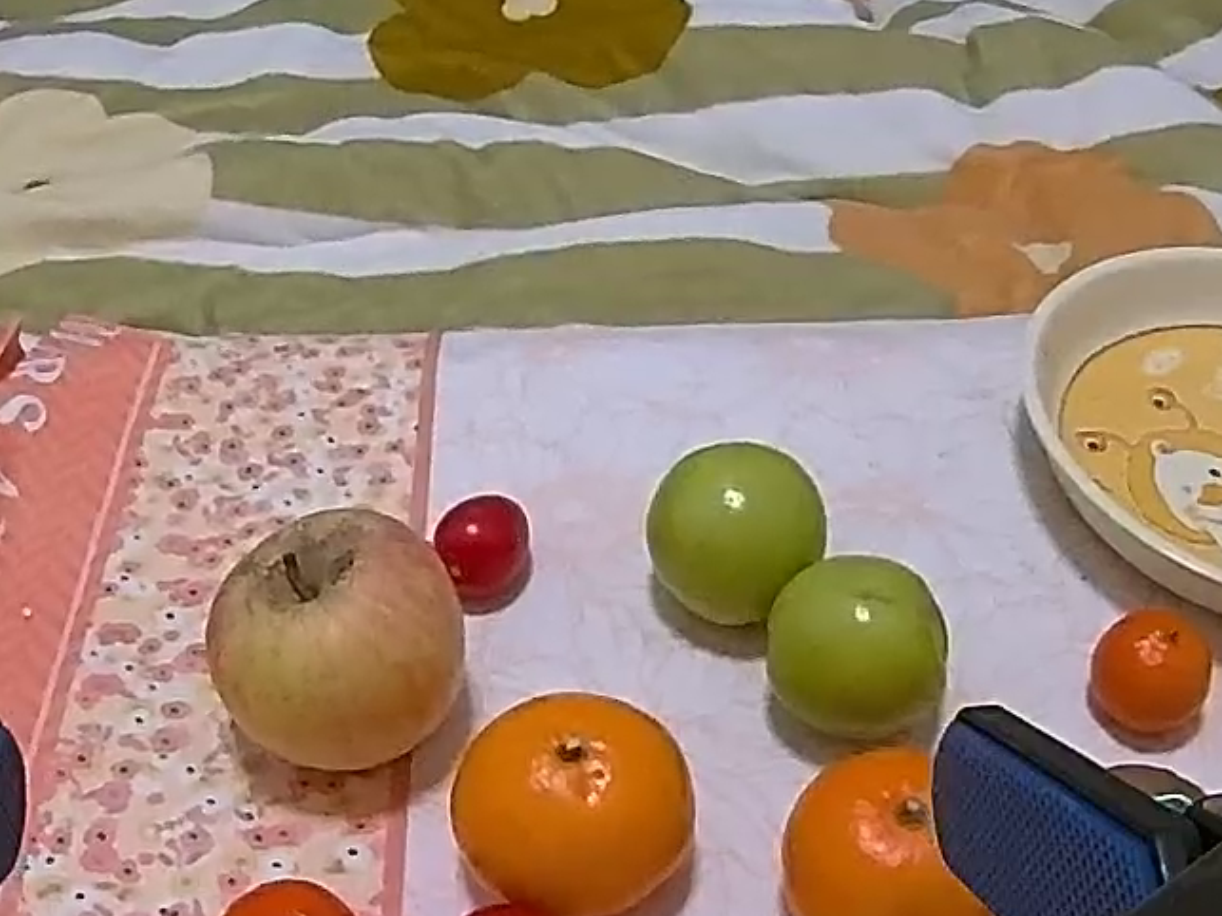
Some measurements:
Ignore everything else; how wide is the russet apple at (337,648)?
7.0 cm.

what depth is the cherry tomato at (1150,666) at
37.5 cm.

I want to know how far the russet apple at (337,648) is from the camera.
36.5 cm.

